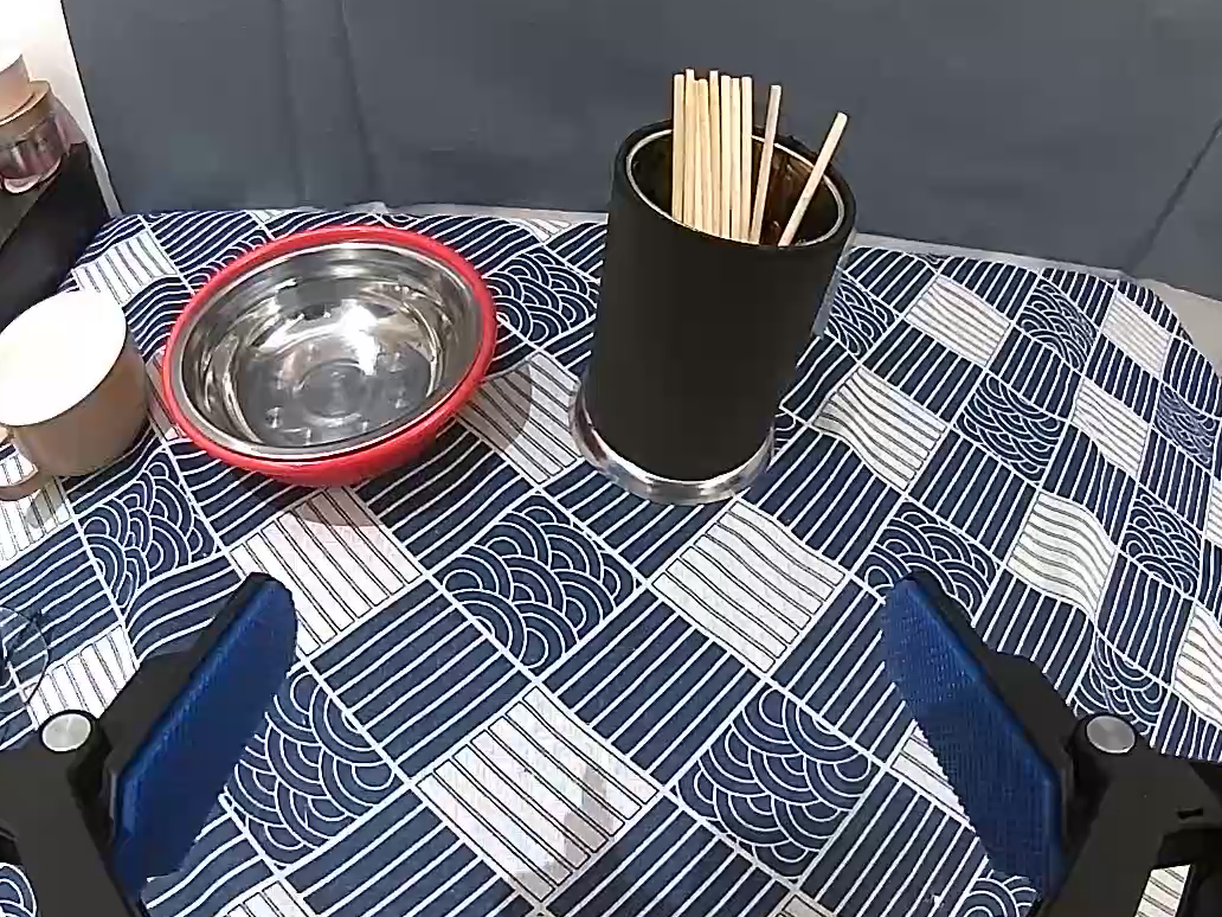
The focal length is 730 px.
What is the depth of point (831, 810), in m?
0.271
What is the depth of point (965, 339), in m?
0.494
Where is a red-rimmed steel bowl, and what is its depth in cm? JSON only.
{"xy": [327, 354], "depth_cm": 40.5}
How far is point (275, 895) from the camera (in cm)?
22.4
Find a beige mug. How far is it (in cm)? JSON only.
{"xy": [64, 380], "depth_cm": 31.5}
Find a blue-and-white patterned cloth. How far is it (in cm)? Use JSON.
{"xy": [590, 782], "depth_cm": 27.7}
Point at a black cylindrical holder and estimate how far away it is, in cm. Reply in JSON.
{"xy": [702, 327], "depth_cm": 30.3}
